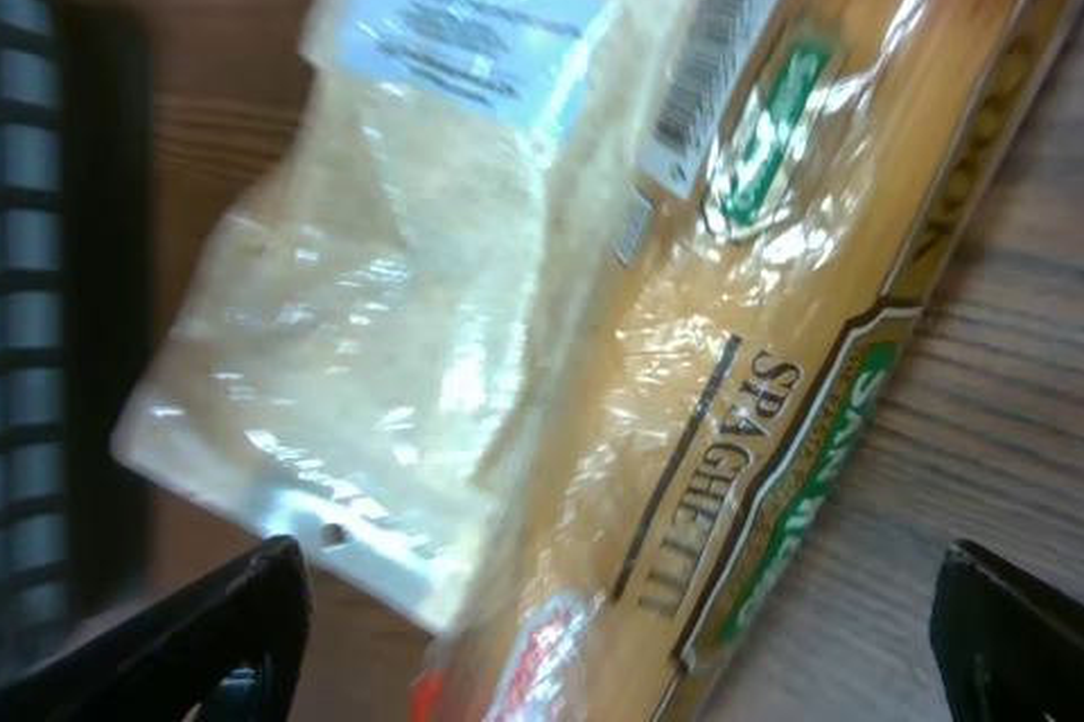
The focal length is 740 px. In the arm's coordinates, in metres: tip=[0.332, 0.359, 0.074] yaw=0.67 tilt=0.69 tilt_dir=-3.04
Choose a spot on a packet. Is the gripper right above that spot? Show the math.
Packet: at (861, 68)
Where the gripper would land: (729, 509)
Gap right in the image ≈ 0.021 m
Gap up in the image ≈ 0.068 m
Image right, in the arm's axes = (cos(yaw), sin(yaw)) = (cos(0.67), sin(0.67)) = (0.784, 0.621)
Image up, in the arm's axes = (-sin(yaw), cos(yaw)) = (-0.621, 0.784)
Move = gap right · image right + gap up · image up = 0.021 · (0.784, 0.621) + 0.068 · (-0.621, 0.784) = (-0.026, 0.066) m
New position = tip + move = (0.332, 0.359) + (-0.026, 0.066) = (0.306, 0.425) m
Distance to move = √((-0.026)² + 0.066²) = 0.071 m
Lined up (within 0.02 m)? 0.071 ≥ 0.02, so no
